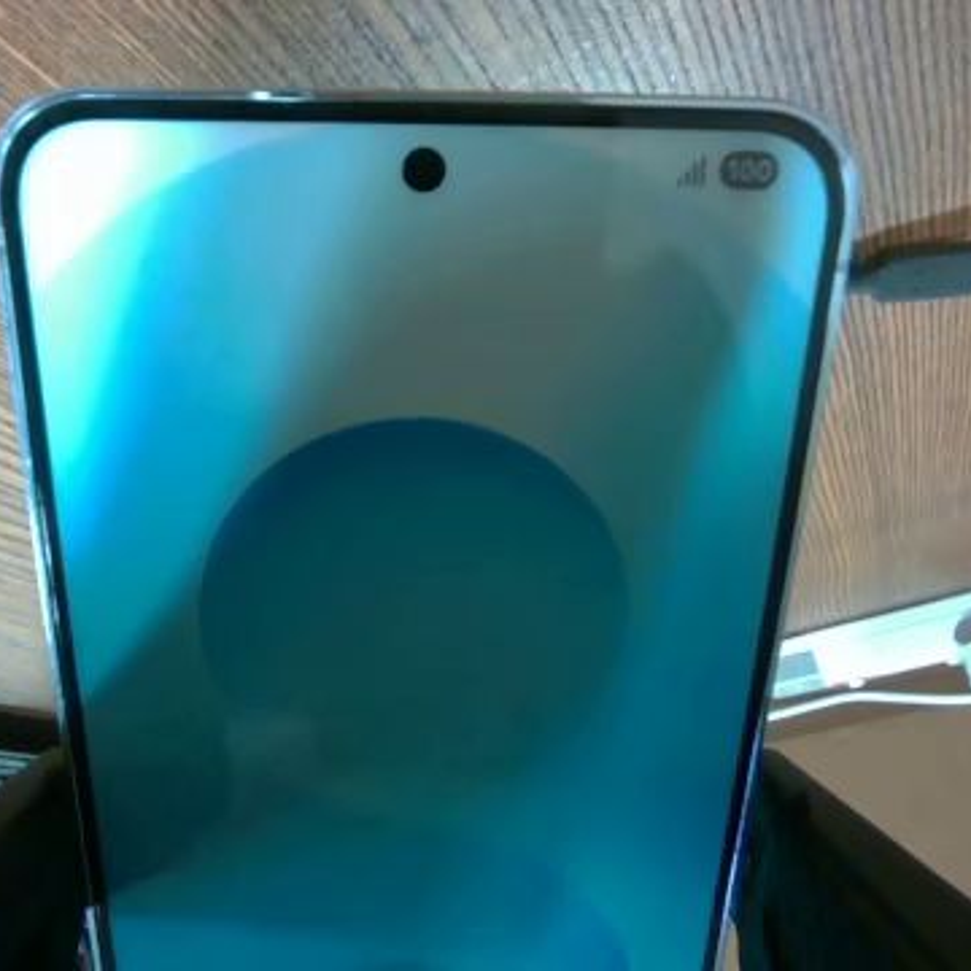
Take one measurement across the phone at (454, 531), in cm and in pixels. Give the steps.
Real size ~ 6.7 cm
Endpoints: (33, 531), (794, 531)
Size in pixels = 794 - 33 = 761 px
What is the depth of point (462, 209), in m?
0.07
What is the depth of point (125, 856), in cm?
9.2
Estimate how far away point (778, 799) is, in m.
0.09
